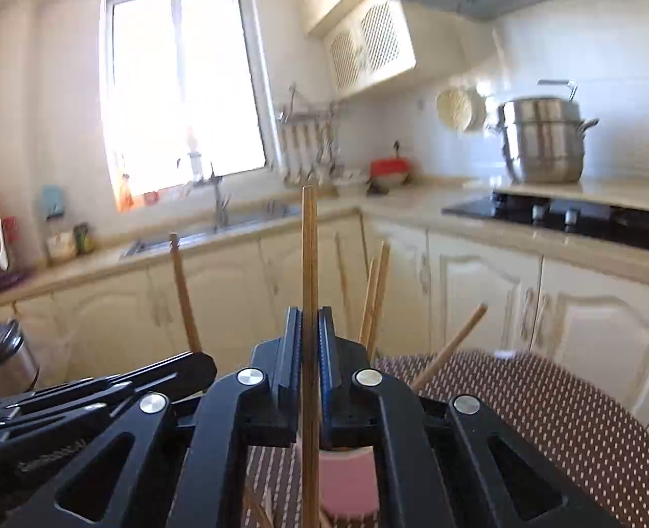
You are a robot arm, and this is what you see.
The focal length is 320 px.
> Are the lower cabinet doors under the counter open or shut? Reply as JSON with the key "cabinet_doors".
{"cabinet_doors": "shut"}
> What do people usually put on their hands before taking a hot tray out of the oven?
Oven gloves
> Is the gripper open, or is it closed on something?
The gripper is closed on a thin wooden stick.
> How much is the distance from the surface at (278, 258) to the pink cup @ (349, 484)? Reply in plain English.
A straight line from the surface at (278, 258) to the pink cup @ (349, 484) would be 102.8 centimeters long.
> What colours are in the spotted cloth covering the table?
Brown with white spots
